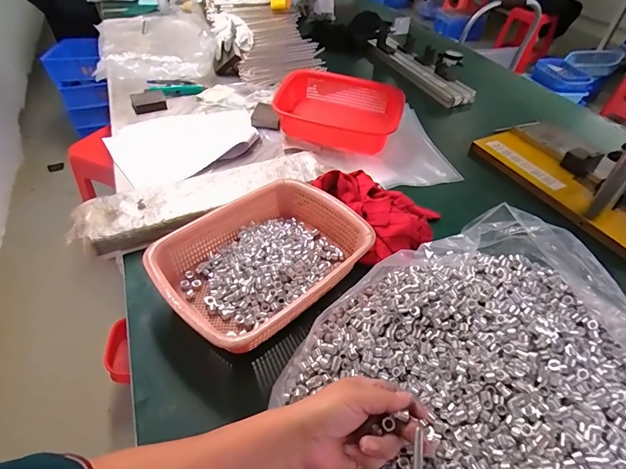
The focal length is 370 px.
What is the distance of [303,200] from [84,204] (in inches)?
14.31

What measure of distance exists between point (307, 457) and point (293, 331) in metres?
0.200

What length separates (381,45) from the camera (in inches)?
49.49

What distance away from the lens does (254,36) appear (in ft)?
3.734

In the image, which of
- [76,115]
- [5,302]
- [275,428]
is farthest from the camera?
[76,115]

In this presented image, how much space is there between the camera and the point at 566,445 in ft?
1.190

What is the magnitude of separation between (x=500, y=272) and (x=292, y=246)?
0.304 metres

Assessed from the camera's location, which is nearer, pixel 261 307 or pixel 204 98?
pixel 261 307

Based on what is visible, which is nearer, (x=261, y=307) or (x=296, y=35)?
(x=261, y=307)

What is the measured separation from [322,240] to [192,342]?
0.258m

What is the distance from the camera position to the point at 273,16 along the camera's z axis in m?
1.192

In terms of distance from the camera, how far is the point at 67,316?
1.502 m

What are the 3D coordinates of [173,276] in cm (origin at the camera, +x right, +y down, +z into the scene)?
(-20.5, 6.2, 54.3)

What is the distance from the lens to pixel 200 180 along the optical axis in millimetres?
692

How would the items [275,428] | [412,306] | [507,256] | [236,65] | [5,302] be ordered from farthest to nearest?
1. [5,302]
2. [236,65]
3. [507,256]
4. [412,306]
5. [275,428]

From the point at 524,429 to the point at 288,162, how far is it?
57.4 centimetres

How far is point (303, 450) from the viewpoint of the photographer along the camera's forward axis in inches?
12.88

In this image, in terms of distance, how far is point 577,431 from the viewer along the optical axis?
0.367 m

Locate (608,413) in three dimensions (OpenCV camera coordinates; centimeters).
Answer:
(30.7, 18.6, 38.2)

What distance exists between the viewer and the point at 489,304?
470mm

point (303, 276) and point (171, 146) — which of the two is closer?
point (303, 276)

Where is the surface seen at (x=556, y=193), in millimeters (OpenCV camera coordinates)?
(484, -82, 734)

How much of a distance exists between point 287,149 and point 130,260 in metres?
0.410
